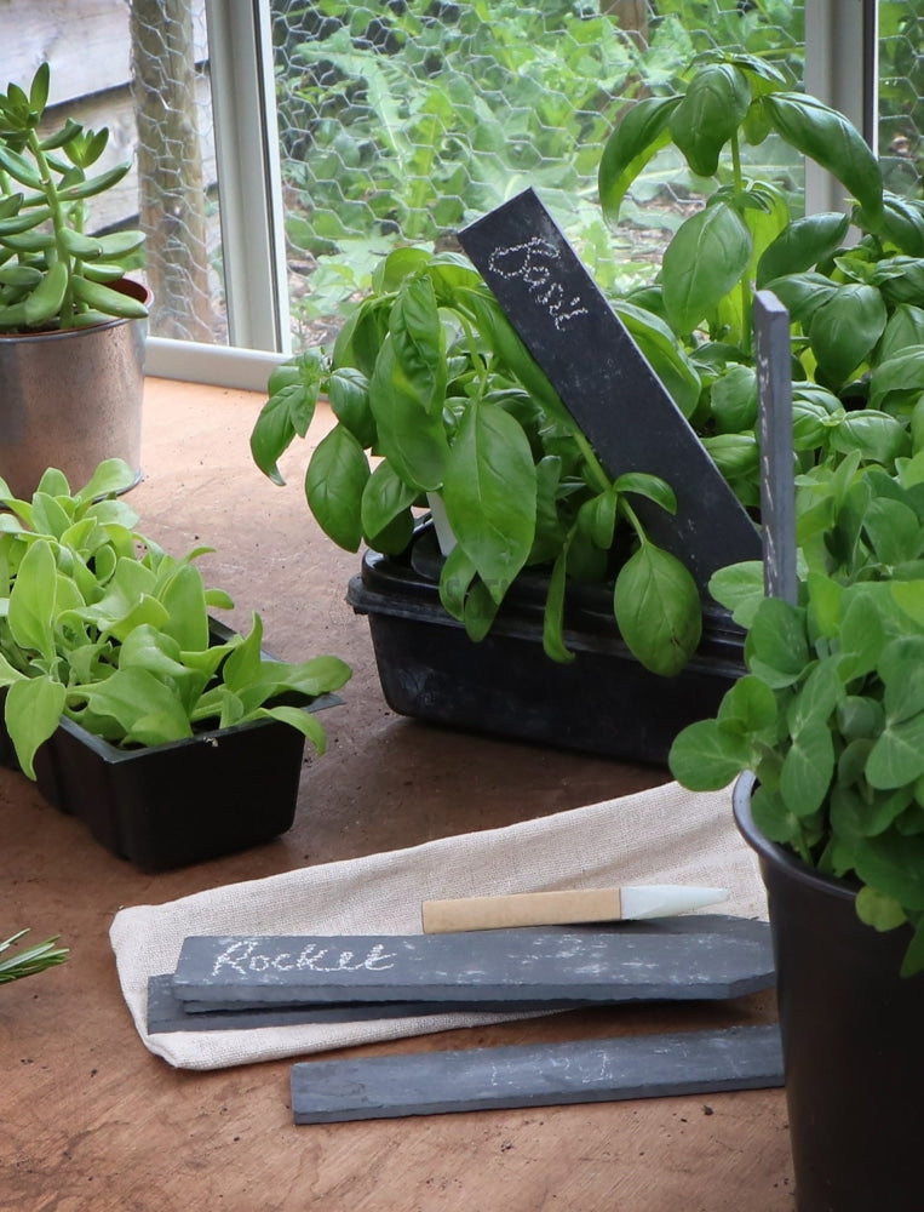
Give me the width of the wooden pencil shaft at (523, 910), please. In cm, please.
1.1 centimetres

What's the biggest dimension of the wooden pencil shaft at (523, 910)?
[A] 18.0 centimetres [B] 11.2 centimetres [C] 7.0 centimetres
C

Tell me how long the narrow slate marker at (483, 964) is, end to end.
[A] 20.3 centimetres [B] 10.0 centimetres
A

